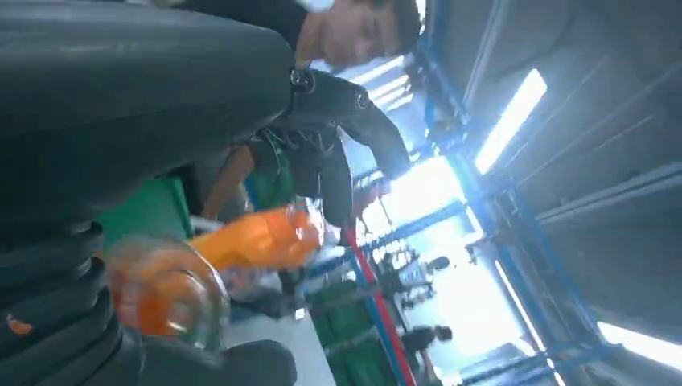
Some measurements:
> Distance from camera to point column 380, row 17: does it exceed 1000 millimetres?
no
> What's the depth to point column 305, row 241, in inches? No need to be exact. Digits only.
17
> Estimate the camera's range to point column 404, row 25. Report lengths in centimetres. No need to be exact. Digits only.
78
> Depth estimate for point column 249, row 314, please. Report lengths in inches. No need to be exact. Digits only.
30
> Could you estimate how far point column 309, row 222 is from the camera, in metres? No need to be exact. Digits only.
0.44
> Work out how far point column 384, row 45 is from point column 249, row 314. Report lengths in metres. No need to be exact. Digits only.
0.69
